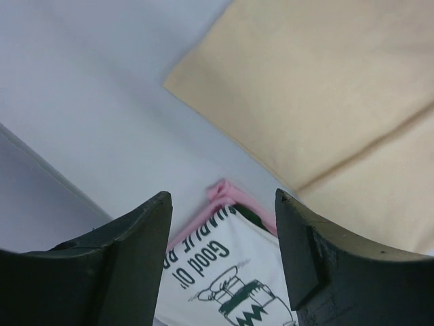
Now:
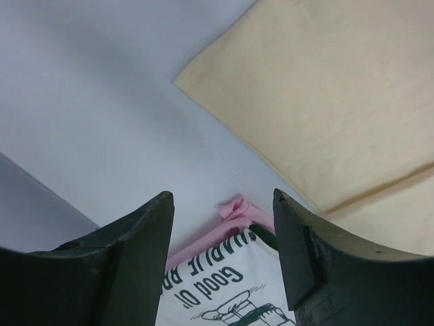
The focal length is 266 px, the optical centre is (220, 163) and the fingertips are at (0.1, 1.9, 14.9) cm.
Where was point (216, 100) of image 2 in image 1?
[196, 98]
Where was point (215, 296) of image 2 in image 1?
[207, 272]
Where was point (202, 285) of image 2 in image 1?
[194, 262]
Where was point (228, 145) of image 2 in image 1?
[209, 134]
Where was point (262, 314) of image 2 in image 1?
[250, 291]
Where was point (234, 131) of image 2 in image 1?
[212, 122]
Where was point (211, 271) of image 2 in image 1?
[200, 246]
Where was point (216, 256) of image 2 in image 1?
[204, 231]
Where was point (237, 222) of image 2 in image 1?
[220, 201]
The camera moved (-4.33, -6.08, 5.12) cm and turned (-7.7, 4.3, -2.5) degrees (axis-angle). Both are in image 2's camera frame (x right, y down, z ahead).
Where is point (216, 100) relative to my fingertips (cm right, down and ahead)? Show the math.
Same point in image 1: (196, 98)
Lens distortion: small
With the camera's turn undone = (196, 98) rotated by (7.7, -4.3, 2.5) degrees = (178, 56)
Shift in y = 56 - 100 = -44 px
Pixels from centre = 56 - 163 = -107 px
Depth = (focal length · move down - pixels from centre · move ahead) / shift = (266 · (-6.08) - (-107) · 5.12) / (-44) = (-1617.28 - (-547.84)) / (-44) = -1069.44 / (-44) = 24.3 cm
Right of the camera = (x - centre x) · depth / focal length = (216 - 220) · 24.3 / 266 = -0.4 cm
Down from the camera = (y - centre y) · depth / focal length = (100 - 163) · 24.3 / 266 = -5.8 cm
From the fingertips = (right, down, depth) - fingertips = (-0.4, -5.8, 24.3) - (0.1, 1.9, 14.9) = (-0.5, -7.7, 9.4) cm
If I closed now, would that point be between the fingertips? no
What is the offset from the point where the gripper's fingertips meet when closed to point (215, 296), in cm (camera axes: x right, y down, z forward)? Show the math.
Same point in image 1: (207, 272)
Lens distortion: small
With the camera's turn undone = (207, 272) rotated by (7.7, -4.3, 2.5) degrees = (184, 232)
Shift in y = 232 - 296 = -64 px
Pixels from centre = 232 - 163 = 69 px
Depth = (focal length · move down - pixels from centre · move ahead) / shift = (266 · (-6.08) - 69 · 5.12) / (-64) = (-1617.28 - 353.28) / (-64) = -1970.56 / (-64) = 30.8 cm
Right of the camera = (x - centre x) · depth / focal length = (215 - 220) · 30.8 / 266 = -0.6 cm
Down from the camera = (y - centre y) · depth / focal length = (296 - 163) · 30.8 / 266 = 15.4 cm
From the fingertips = (right, down, depth) - fingertips = (-0.6, 15.4, 30.8) - (0.1, 1.9, 14.9) = (-0.7, 13.5, 15.9) cm
If I closed now, would that point be between the fingertips? no
